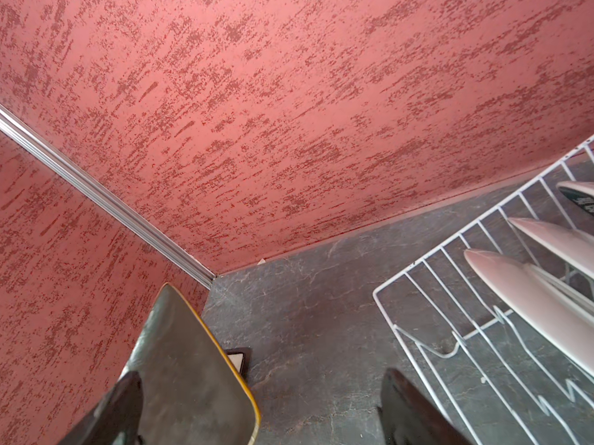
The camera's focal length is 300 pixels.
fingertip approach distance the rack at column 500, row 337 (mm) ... 208
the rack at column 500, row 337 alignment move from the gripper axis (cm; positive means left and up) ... [-31, -21]
